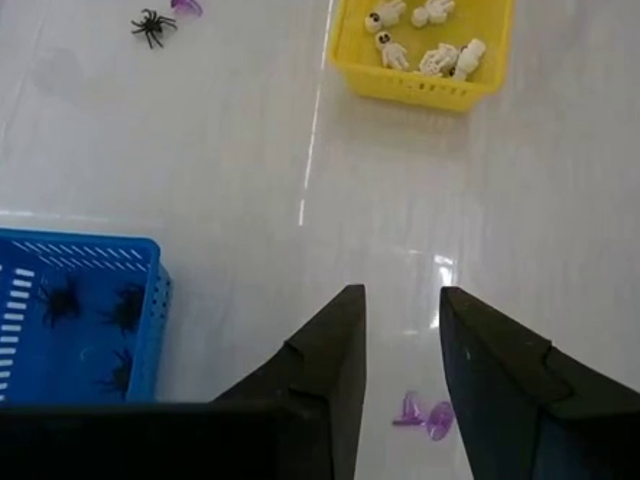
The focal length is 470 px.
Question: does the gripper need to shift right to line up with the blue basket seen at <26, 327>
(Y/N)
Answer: N

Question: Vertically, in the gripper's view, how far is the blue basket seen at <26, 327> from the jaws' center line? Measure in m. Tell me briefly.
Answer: Just 0.109 meters down.

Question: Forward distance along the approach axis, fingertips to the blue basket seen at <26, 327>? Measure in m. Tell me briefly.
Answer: Close to 0.160 meters.

